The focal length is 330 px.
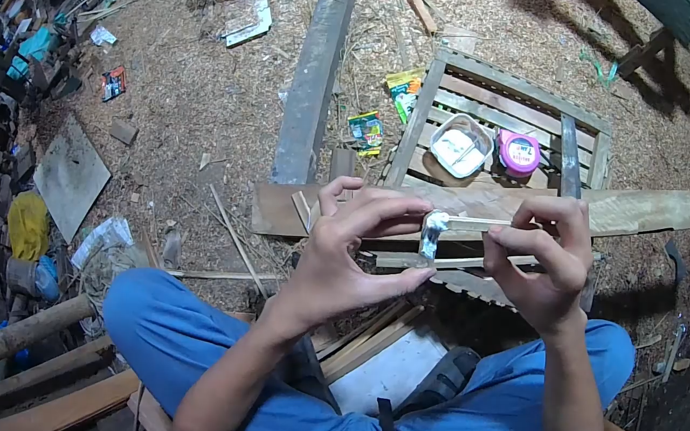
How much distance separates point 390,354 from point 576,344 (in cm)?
47.3

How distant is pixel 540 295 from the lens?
22.6 centimetres

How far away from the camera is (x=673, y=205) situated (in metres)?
0.422

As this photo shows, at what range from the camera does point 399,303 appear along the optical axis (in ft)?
2.807

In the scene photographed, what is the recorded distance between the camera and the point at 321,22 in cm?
94.3

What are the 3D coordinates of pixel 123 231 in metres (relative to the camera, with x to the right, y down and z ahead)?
(-0.764, 0.072, 0.955)

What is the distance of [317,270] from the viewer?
25.0 centimetres

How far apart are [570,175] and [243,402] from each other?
574 mm

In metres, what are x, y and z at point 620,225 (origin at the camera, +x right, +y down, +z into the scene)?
(0.486, 0.031, 0.443)

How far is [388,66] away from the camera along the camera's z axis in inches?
38.37

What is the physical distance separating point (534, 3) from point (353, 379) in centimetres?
137.1

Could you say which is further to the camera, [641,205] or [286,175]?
[286,175]

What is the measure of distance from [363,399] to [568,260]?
23.14 inches

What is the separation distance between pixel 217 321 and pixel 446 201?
14.68 inches

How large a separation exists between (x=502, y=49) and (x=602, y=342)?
101.2cm

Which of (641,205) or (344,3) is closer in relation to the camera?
(641,205)

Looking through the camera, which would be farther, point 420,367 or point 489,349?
point 489,349

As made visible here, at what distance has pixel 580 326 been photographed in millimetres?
238

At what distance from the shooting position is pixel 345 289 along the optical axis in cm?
25.2

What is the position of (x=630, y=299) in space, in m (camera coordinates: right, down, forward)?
(0.968, 0.326, 0.810)

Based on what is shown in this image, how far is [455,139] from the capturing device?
0.556 meters

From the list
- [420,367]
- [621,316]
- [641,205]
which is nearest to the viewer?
[641,205]

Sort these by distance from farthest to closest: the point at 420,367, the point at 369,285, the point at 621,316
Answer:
the point at 621,316, the point at 420,367, the point at 369,285
